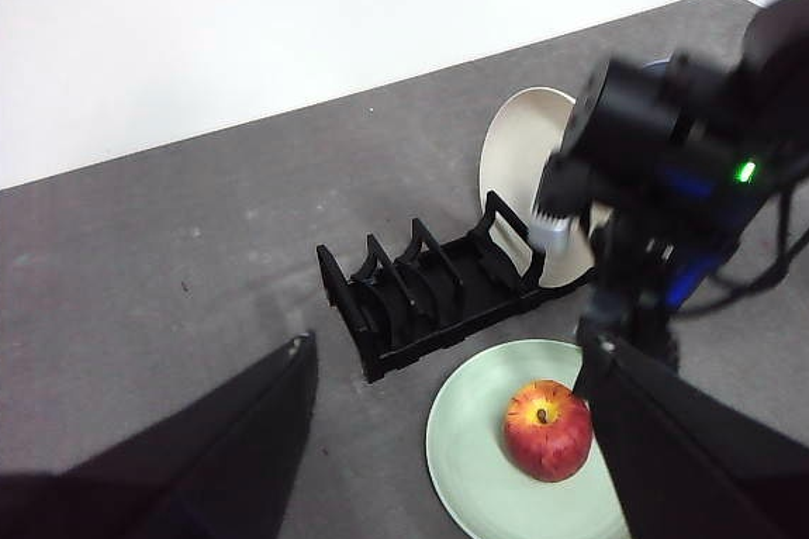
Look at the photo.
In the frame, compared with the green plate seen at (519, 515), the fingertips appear higher.
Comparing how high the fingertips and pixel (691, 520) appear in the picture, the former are higher.
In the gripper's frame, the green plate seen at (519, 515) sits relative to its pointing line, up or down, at 32.3 centimetres down.
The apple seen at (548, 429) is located 39.2 centimetres from the end effector's fingertips.
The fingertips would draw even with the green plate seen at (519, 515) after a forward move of 27.7 centimetres.
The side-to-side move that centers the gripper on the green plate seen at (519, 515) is 5.4 centimetres to the right.
